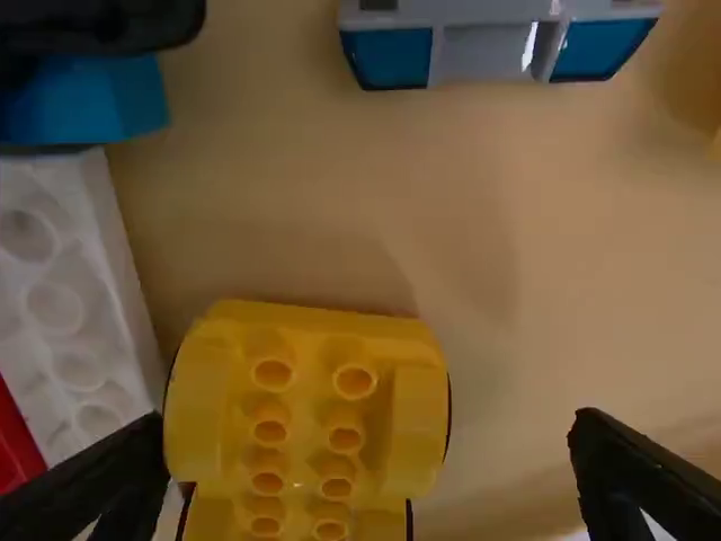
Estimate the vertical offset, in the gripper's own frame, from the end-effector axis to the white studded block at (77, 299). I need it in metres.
0.027 m up
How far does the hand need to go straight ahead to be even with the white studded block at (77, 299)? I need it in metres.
0.012 m
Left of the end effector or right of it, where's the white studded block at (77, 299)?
Left
